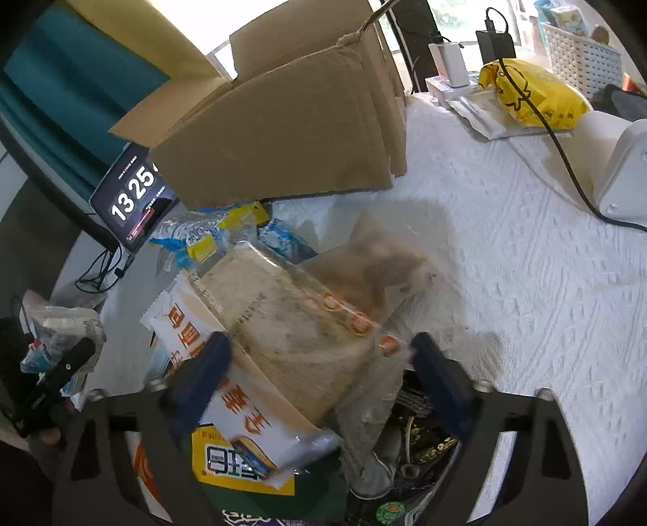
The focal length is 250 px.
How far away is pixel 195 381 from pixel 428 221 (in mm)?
174

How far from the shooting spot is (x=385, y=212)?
19.2cm

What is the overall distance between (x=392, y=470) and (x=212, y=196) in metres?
0.30

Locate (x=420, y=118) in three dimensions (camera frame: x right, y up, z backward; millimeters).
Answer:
(123, 177, -247)

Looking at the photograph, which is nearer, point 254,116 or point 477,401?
point 477,401

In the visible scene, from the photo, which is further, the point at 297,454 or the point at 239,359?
the point at 239,359

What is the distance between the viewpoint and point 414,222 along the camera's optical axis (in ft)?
0.58

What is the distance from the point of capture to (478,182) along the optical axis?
0.546 ft

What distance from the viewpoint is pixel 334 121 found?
15.9cm

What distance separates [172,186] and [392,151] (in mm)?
259

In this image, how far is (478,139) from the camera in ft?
0.62

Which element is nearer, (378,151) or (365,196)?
(378,151)

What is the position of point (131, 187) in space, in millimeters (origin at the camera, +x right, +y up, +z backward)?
(-387, 157, -388)

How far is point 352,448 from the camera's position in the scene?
10.5 centimetres

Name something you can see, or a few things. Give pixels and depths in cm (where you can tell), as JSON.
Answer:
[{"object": "open cardboard box", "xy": [283, 134], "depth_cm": 17.8}, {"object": "black cable", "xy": [566, 162]}, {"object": "white basket", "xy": [582, 53]}, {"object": "clock", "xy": [134, 202], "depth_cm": 39.7}, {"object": "yellow bag", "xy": [534, 93]}]

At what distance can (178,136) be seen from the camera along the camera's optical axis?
0.20 m

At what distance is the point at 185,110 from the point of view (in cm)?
28.2

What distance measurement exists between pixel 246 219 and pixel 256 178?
0.04 meters
